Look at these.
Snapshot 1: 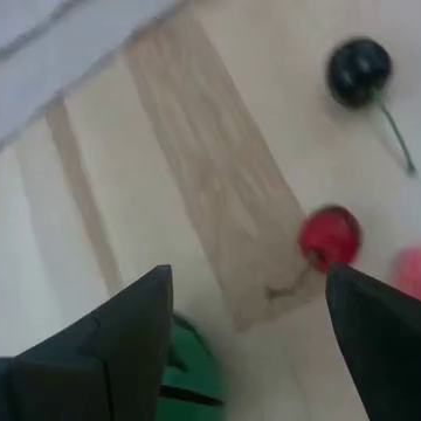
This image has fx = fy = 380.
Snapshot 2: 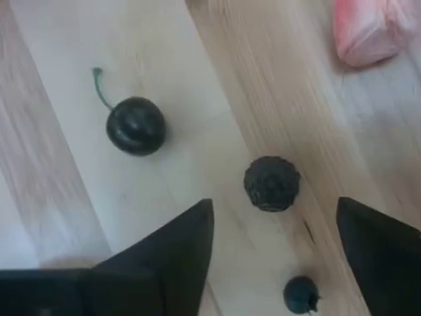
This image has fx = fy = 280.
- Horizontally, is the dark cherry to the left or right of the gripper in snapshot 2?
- left
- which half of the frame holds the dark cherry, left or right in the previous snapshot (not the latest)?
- right
